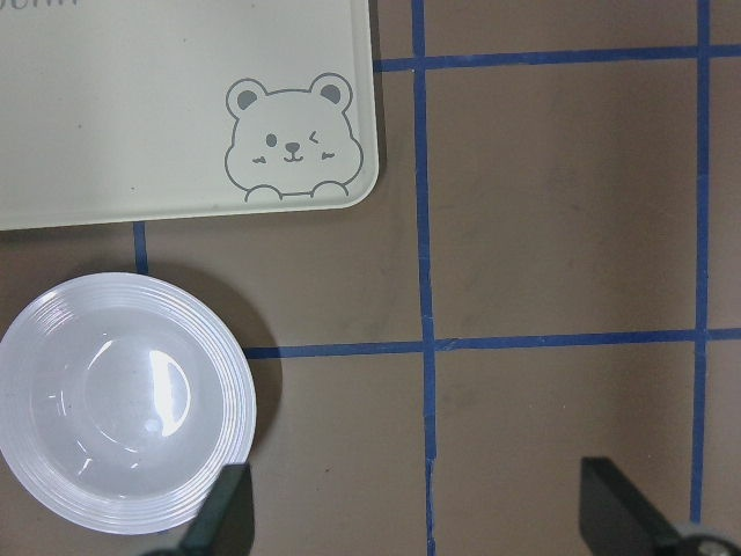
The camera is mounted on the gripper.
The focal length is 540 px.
[request] How far laterally do the gripper fingers have to travel to be aligned with the white round plate near (122, 399), in m? Reply in plain English.
[reply] 0.234 m left, approximately.
[request] So how far away from us is the white round plate near (122, 399) in this picture, in m? Reply in plain English.
[reply] 0.475 m.
